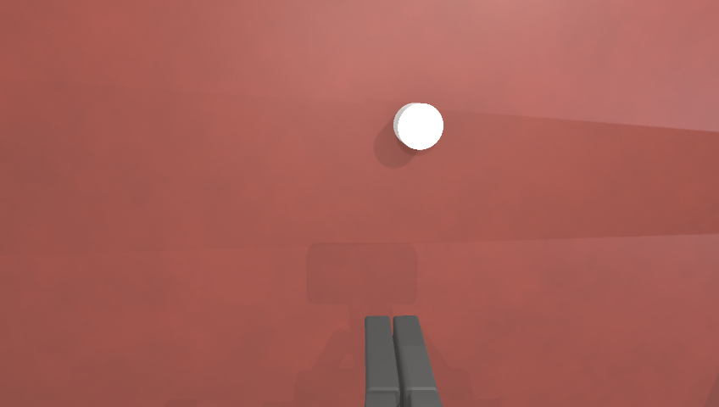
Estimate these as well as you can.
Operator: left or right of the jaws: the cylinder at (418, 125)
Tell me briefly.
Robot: Right!
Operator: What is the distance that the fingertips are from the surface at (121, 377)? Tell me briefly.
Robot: The fingertips are 0.34 m from the surface at (121, 377).
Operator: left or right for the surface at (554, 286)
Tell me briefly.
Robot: Looks like right.
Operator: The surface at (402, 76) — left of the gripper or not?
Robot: nope
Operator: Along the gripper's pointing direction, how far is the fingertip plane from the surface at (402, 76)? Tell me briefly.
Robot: That'd be 0.20 m.
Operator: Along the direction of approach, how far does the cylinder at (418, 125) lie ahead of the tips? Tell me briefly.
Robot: About 0.17 m.
